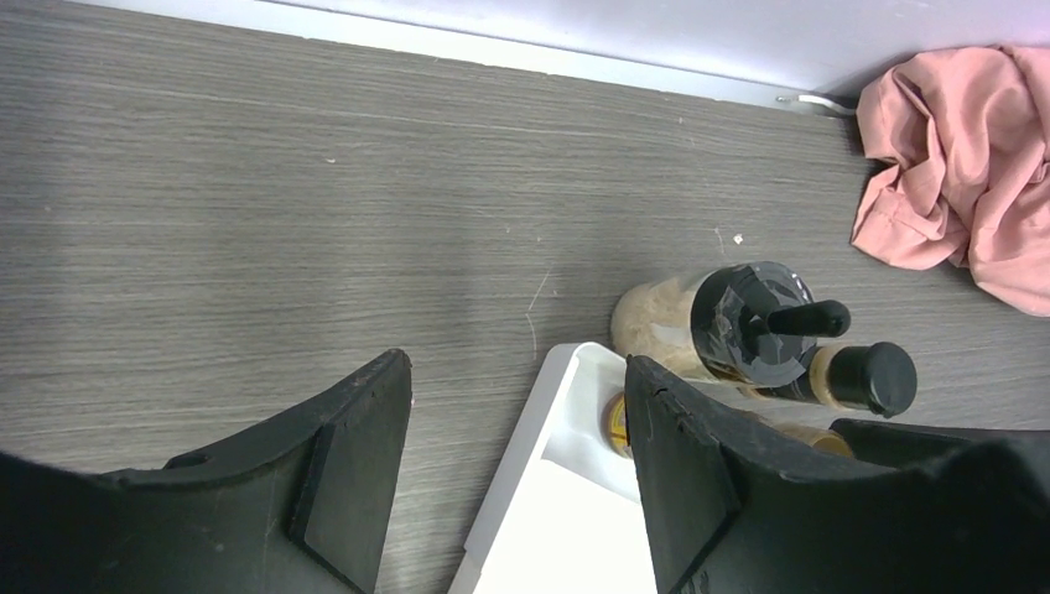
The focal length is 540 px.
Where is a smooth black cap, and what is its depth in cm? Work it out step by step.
Pixel: (873, 378)
Endpoints: (863, 404), (886, 343)
Apparent size = √((886 − 863)² + (404 − 343)²) = 65 px
True size ≈ 3.6 cm
Distance = focal length × true size ÷ apparent size = 540 × 3.6 ÷ 65 = 29.9 cm
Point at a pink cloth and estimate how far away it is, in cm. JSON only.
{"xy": [952, 111], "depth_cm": 40.0}
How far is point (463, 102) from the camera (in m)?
0.33
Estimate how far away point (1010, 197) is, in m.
0.41
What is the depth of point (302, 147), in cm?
29.8
